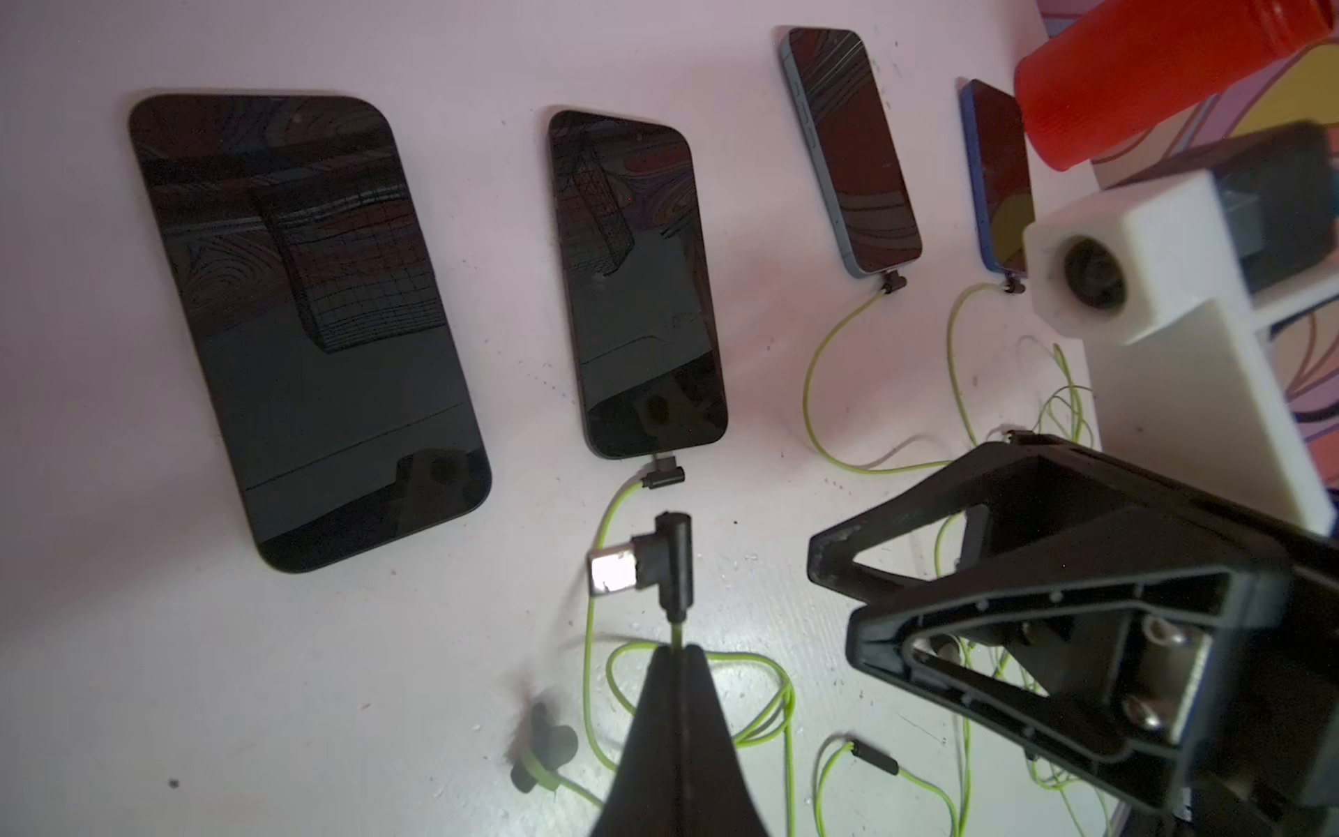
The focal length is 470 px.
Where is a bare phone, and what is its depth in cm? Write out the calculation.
Position in the image: (304, 325)
Edge pixels: (248, 94), (386, 543)
Span in pixels = sqrt((386 - 248)**2 + (543 - 94)**2) = 470 px
Physical span ~ 15.1 cm
Distance = focal length * physical span / span in pixels = 470 * 15.1 / 470 = 15.1 cm
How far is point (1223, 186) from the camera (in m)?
0.101
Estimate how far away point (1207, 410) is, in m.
0.121
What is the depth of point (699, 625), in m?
0.215
